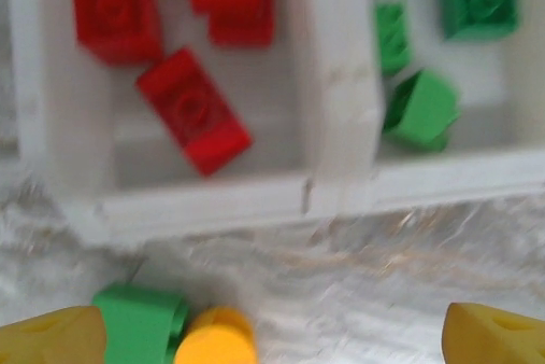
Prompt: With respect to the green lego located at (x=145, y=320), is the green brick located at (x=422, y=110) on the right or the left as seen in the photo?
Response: Right

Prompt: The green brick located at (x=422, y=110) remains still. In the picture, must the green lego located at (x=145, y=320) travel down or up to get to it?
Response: Up

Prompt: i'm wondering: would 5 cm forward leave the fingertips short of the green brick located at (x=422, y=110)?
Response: Yes

